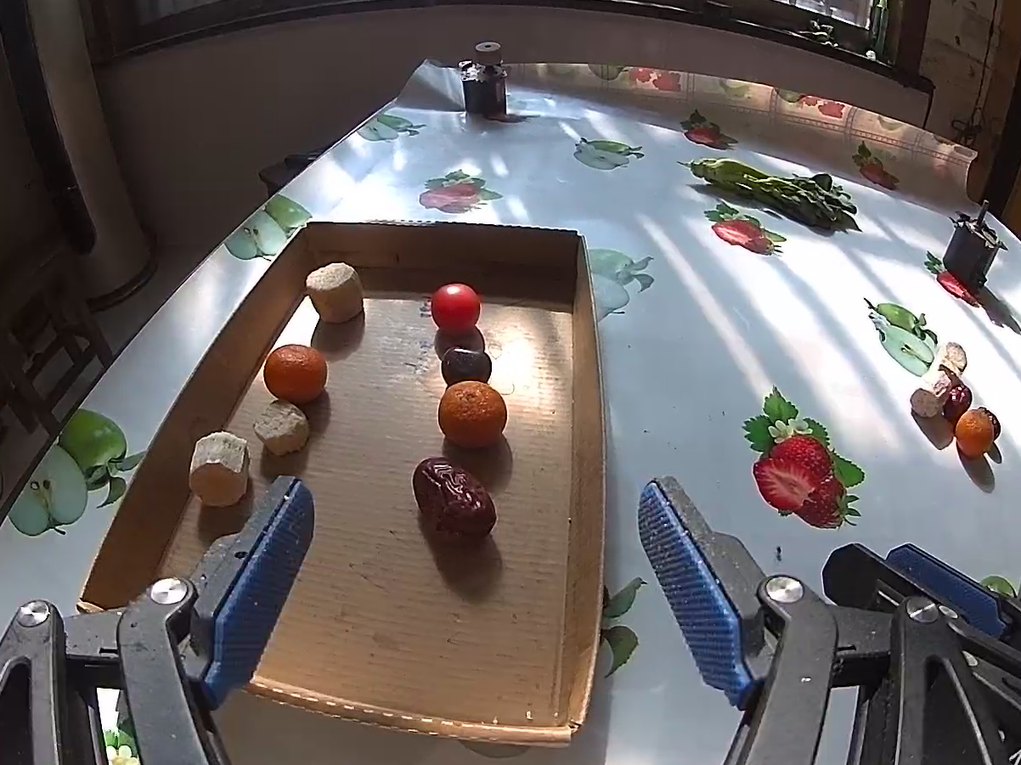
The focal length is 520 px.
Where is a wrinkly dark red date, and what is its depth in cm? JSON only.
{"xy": [453, 499], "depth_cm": 20.4}
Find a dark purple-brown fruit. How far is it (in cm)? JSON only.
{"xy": [462, 365], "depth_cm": 27.1}
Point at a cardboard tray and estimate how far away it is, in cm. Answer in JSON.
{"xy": [396, 630], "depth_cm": 18.6}
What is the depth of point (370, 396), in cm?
28.1
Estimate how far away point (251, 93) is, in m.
1.36
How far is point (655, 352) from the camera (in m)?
0.31
